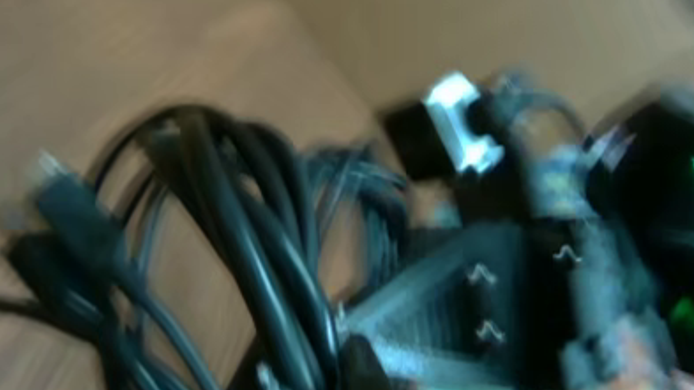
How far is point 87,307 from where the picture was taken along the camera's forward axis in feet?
0.44

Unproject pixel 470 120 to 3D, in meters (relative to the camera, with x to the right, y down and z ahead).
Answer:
(0.051, -0.031, 0.237)

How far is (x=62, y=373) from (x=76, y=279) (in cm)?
23.3

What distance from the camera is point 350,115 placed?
0.83m

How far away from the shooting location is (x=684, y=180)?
257 millimetres

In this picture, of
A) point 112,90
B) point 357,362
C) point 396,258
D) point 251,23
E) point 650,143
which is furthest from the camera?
point 251,23

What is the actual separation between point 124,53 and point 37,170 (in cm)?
16.0

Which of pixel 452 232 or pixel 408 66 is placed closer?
pixel 452 232

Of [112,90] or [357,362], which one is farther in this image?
[112,90]

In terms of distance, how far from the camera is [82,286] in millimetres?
134

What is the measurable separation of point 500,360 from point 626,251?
9.8cm

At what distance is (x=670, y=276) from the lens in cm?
27.5

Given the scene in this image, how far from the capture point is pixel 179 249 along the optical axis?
44.2cm

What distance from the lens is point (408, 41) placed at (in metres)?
0.81

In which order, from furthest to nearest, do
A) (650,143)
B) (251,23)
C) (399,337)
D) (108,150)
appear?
(251,23) > (108,150) > (650,143) > (399,337)

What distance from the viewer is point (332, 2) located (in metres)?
0.80

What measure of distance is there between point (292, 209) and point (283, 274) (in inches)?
0.49

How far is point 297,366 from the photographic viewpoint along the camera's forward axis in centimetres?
8.2

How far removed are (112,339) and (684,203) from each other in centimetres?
24.4

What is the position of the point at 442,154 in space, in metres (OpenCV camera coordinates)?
(0.040, -0.017, 0.242)

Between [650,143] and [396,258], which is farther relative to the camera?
[650,143]

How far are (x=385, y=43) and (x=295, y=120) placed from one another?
21.5 centimetres

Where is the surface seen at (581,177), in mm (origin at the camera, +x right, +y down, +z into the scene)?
(111, -9, 276)
